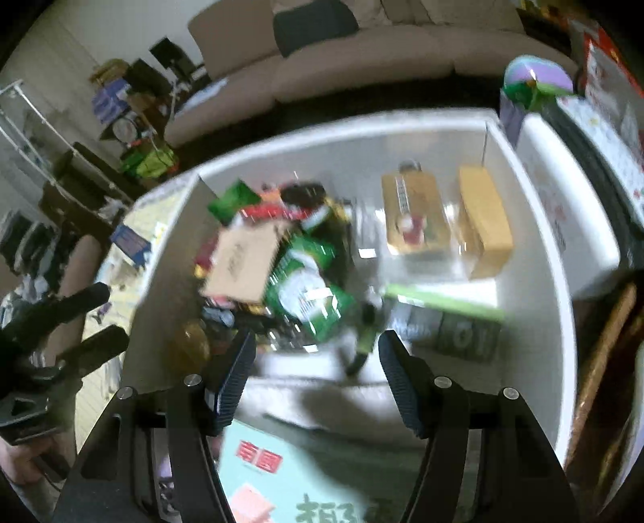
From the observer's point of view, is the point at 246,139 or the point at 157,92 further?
the point at 157,92

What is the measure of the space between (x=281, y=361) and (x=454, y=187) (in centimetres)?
23.7

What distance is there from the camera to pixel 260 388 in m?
0.178

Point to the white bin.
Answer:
(563, 322)

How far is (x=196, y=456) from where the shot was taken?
4.2 centimetres

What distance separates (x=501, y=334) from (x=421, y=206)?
0.123 m

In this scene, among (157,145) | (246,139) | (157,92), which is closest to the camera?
(246,139)

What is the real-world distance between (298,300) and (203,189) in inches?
7.67

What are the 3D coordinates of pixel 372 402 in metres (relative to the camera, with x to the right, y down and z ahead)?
(0.038, 0.093, 0.150)

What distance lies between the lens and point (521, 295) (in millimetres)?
130

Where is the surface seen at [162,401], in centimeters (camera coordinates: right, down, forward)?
(-5.3, 4.6, 6.4)

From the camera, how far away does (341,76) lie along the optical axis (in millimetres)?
615

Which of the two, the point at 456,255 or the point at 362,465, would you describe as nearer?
the point at 362,465

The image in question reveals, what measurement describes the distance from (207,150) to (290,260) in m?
1.075

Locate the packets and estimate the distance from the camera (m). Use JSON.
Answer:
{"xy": [306, 289], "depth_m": 0.156}

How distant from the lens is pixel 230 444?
0.136 meters

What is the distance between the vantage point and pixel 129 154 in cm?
128.0

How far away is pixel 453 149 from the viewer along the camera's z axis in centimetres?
17.2

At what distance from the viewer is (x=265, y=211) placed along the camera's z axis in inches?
8.11
